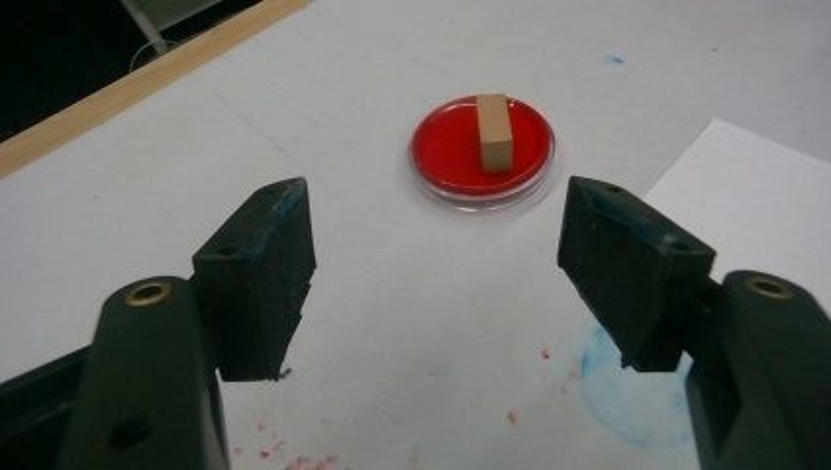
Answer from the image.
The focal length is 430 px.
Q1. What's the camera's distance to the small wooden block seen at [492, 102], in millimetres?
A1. about 217 millimetres

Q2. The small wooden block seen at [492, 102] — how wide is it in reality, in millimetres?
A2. about 15 millimetres

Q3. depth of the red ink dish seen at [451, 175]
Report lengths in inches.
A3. about 9 inches

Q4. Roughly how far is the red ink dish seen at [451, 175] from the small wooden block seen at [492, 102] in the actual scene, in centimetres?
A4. about 4 centimetres

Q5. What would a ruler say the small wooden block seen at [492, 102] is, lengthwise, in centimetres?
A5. about 4 centimetres

